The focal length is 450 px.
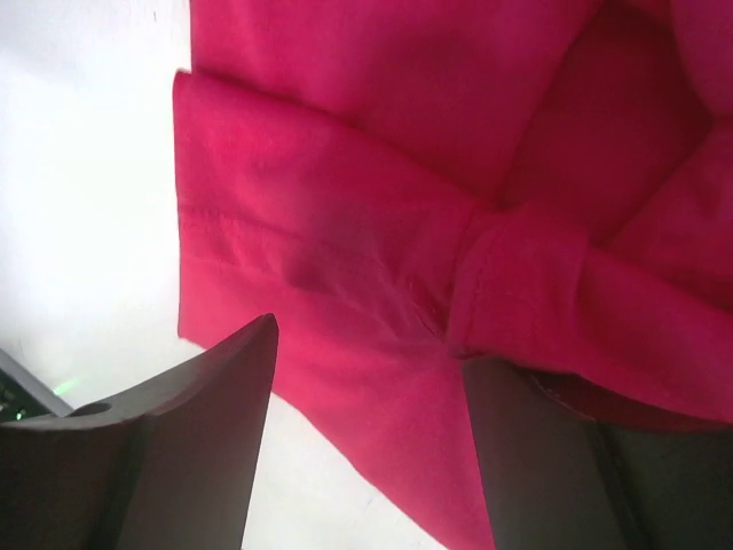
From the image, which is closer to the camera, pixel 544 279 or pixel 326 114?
pixel 544 279

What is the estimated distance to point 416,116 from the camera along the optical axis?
11.9cm

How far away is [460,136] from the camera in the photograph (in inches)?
4.52

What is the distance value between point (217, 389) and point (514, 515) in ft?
0.229

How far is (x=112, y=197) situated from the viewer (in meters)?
0.219

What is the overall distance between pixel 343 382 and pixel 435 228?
84mm

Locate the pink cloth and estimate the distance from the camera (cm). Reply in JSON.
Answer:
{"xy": [378, 172], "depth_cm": 12.4}

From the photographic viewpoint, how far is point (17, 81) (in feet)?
0.699

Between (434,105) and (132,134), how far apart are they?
140 mm

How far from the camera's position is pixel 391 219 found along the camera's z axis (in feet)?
0.402

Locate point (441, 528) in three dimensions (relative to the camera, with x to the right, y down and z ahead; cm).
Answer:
(2.7, 9.1, 16.4)

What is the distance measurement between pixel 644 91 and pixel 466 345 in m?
0.068

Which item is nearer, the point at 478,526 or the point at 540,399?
the point at 540,399

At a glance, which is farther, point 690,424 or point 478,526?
point 478,526

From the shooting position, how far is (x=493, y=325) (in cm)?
10.7

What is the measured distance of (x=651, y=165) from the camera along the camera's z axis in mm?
98

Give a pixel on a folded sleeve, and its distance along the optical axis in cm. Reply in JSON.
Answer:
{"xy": [538, 288], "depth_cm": 10.3}

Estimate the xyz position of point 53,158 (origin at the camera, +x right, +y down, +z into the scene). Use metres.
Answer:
(-0.164, -0.064, 0.230)

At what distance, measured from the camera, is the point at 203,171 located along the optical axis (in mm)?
160
